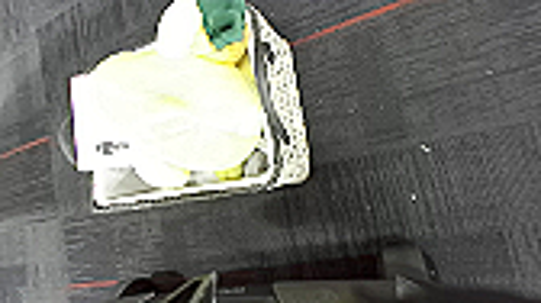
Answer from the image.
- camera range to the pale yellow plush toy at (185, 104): 34.8cm
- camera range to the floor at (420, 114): 48.1cm
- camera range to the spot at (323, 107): 54.4cm
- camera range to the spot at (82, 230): 80.5cm
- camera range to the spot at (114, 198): 56.3cm
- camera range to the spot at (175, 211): 67.7cm
